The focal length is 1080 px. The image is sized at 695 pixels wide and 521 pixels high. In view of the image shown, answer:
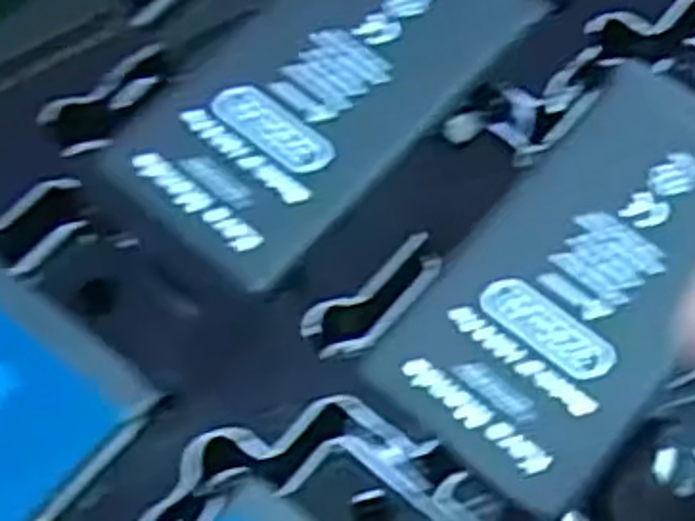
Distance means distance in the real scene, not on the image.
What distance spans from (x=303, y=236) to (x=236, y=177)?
0.056 feet

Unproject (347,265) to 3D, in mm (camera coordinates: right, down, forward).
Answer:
(0, 1, 190)

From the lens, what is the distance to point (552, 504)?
0.169 meters

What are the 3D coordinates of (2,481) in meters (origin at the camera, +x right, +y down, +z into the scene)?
(-0.054, 0.035, 0.171)

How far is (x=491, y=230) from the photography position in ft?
0.642

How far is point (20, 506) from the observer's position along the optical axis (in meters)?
0.169

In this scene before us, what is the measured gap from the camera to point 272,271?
189 millimetres

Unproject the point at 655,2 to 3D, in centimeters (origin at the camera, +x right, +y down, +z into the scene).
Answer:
(5.9, -4.9, 20.7)

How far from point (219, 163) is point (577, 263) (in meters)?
0.067

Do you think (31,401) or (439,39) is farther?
(439,39)

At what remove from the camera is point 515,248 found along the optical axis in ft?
0.632

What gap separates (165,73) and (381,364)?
0.072 metres

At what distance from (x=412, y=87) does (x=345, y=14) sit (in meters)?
0.021

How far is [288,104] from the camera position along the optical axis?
0.204m

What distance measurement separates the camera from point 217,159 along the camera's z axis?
0.653 ft

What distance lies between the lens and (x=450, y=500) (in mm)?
171

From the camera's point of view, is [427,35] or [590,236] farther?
[427,35]

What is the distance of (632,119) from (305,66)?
63mm

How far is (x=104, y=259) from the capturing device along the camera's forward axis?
0.639 ft

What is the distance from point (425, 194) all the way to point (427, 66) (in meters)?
0.027

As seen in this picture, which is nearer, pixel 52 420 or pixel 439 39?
pixel 52 420
